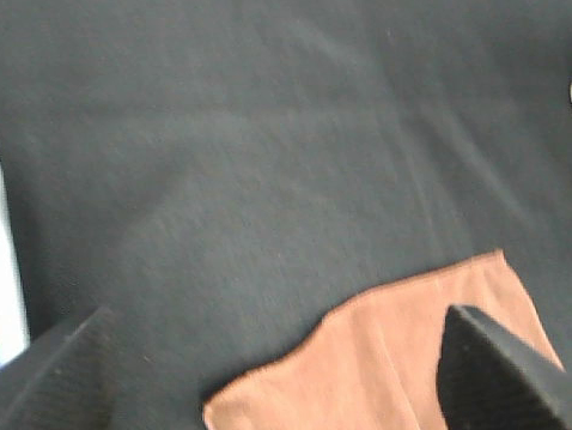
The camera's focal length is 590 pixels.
Query: Compared to pixel <196, 353>, how much farther from the lens is pixel <563, 222>?
Result: Approx. 17.9cm
Query: Guess how far pixel <50, 219> is from the lens.
Result: Approx. 44.5cm
Query: How far is it from pixel <341, 295> over to pixel <433, 127>?
Result: Approx. 22.2cm
Query: Camera distance of pixel <195, 429>?
Result: Approx. 42.3cm
Query: Looking at this photo, what's the depth of pixel <207, 425>?
Result: Approx. 42.6cm
Query: What is the distance between the camera and pixel <341, 295>?
Result: Approx. 50.3cm
